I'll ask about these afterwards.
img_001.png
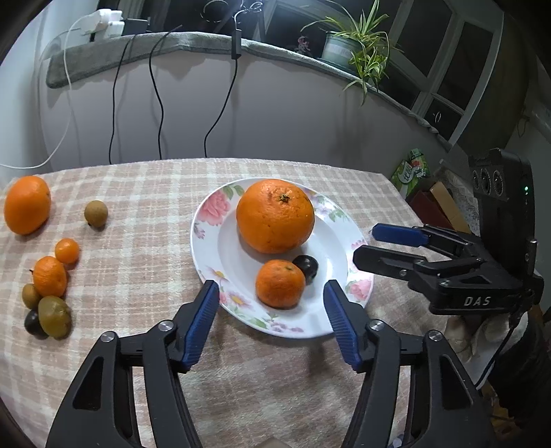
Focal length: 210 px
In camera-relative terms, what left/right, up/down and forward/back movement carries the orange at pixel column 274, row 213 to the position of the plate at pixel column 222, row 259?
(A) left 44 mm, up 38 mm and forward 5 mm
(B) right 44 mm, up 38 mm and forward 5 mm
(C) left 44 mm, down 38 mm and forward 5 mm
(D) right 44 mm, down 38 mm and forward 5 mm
(C) left 44 mm, down 38 mm and forward 5 mm

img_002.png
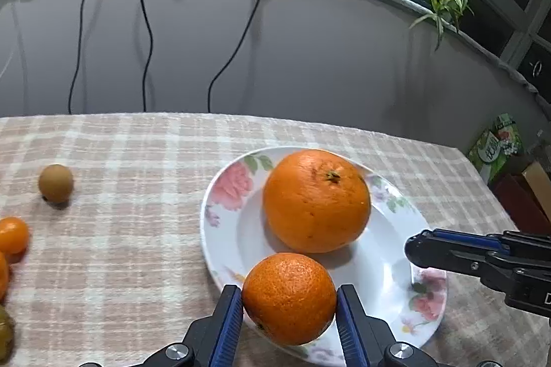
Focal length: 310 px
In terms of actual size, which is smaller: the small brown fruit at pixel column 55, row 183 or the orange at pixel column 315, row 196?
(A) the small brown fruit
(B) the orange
(A) the small brown fruit

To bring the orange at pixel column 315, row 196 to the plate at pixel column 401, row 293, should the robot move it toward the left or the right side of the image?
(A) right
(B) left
(A) right

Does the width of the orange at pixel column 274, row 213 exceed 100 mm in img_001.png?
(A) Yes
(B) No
(B) No

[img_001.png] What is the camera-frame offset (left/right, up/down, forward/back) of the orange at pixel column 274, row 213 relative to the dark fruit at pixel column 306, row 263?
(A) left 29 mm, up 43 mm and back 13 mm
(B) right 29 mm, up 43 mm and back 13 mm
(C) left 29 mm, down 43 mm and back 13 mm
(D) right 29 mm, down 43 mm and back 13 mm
(A) left 29 mm, up 43 mm and back 13 mm

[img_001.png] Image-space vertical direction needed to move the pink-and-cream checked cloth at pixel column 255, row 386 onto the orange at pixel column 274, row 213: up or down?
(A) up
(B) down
(A) up

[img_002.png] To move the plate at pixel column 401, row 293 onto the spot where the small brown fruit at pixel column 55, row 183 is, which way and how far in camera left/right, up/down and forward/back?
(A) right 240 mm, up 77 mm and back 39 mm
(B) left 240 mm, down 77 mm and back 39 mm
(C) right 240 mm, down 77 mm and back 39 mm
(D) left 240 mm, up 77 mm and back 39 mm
(D) left 240 mm, up 77 mm and back 39 mm

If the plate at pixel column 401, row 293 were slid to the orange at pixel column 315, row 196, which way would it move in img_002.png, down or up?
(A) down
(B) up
(B) up

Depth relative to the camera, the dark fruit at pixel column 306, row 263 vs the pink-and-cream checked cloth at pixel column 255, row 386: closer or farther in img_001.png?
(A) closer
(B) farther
(B) farther

